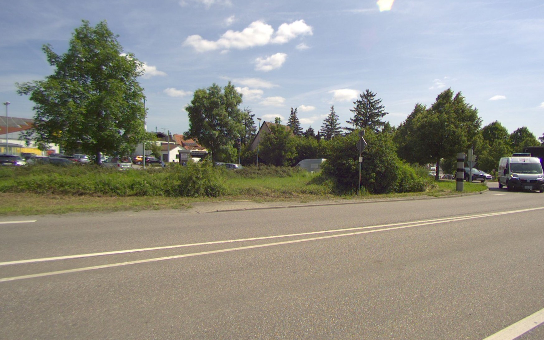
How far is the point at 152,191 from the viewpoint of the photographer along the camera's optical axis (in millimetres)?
14401

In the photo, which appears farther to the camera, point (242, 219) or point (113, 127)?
point (113, 127)

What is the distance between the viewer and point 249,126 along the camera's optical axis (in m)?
73.4

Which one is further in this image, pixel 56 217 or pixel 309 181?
pixel 309 181

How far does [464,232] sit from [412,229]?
44.1 inches

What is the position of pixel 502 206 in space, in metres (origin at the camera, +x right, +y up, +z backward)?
(8.99, -1.37, -11.89)

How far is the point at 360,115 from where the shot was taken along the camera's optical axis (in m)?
66.8

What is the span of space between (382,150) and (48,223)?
66.6ft

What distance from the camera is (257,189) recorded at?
57.3 ft

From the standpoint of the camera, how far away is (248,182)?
20.5 metres

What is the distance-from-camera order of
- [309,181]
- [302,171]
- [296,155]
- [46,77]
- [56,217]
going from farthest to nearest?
[296,155], [302,171], [309,181], [46,77], [56,217]

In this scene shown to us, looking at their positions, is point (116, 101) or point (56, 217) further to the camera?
point (116, 101)

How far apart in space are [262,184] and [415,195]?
940 centimetres

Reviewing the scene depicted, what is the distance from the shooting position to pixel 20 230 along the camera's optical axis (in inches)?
263

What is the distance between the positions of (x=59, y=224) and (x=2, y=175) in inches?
434

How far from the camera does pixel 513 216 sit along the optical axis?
948 cm

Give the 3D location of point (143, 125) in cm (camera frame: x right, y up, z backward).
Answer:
(-948, 316, -2294)

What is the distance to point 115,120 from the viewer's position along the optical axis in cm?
2004

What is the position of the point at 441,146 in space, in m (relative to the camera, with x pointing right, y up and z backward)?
(18.31, 2.50, -33.03)

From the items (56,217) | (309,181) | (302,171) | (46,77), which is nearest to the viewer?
(56,217)

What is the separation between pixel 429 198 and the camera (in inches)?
574

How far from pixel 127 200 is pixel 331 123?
6451cm

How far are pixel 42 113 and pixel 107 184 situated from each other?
9760mm
